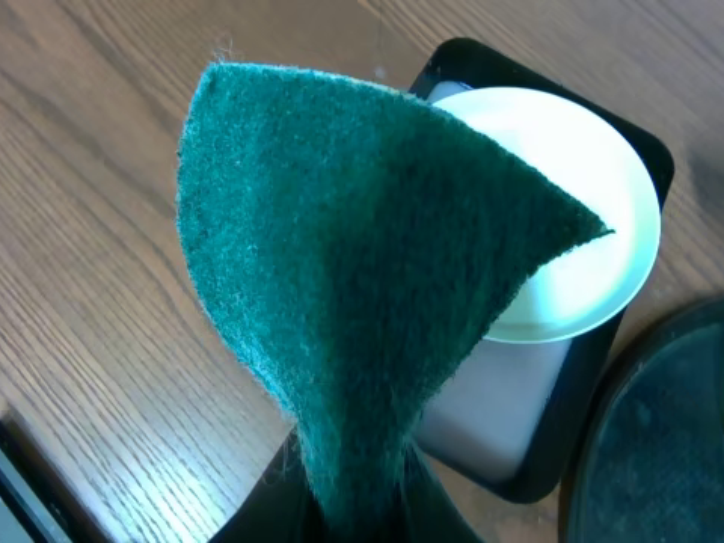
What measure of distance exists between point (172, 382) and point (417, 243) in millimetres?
272

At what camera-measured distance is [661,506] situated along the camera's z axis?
0.30 meters

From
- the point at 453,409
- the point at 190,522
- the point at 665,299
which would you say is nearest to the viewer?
the point at 190,522

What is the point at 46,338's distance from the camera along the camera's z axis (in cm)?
29.4

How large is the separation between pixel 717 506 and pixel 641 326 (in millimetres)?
117

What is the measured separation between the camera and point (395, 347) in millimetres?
63

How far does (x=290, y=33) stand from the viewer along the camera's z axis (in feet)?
1.27

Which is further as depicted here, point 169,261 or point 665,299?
point 665,299

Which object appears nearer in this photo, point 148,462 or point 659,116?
point 148,462

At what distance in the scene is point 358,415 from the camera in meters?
0.06

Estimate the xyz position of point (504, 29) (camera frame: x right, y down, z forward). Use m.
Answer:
(0.120, -0.205, 0.416)

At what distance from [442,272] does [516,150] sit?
1.063ft

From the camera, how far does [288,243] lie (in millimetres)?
63

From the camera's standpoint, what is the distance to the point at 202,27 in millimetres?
379

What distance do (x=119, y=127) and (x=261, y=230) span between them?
0.34 meters

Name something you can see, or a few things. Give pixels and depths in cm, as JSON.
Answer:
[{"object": "round tray", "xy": [661, 438], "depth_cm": 31.7}, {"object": "rectangular tray", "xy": [525, 451], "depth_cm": 30.7}]

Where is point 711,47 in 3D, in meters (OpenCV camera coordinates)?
(0.310, -0.199, 0.439)

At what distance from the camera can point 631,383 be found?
12.79 inches
